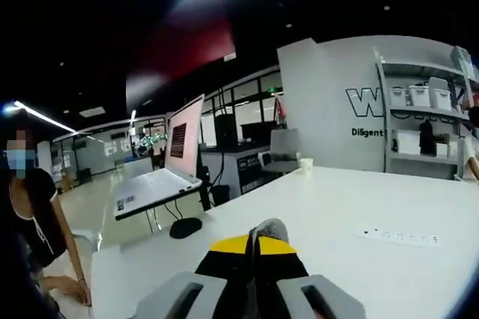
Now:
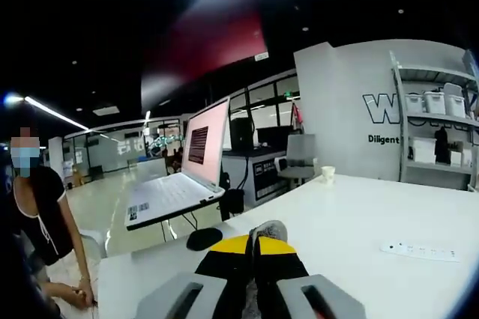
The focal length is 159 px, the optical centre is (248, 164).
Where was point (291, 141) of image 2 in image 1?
[274, 136]
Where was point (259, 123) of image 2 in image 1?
[243, 119]
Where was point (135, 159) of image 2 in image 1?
[122, 159]
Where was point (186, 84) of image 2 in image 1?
[168, 84]
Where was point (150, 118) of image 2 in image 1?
[135, 118]
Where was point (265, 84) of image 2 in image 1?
[249, 80]
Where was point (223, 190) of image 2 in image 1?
[200, 181]
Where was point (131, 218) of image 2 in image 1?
[119, 209]
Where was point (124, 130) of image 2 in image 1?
[110, 131]
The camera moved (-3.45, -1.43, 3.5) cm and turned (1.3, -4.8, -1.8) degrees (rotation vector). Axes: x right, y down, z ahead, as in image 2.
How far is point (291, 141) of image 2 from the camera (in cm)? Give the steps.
In image 1: (274, 136)
Lens distortion: small
With the camera's turn undone = (274, 136) rotated by (-1.3, 4.8, 1.8) degrees = (289, 140)
Disparity in x = 289 - 291 = -2 px, too small to triangulate
Estimated depth: about 229.7 cm
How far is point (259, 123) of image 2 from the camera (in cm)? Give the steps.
In image 1: (243, 119)
Lens distortion: small
With the camera's turn undone = (243, 119) rotated by (-1.3, 4.8, 1.8) degrees = (258, 123)
Disparity in x = 258 - 259 = -1 px, too small to triangulate
Estimated depth: about 423.4 cm
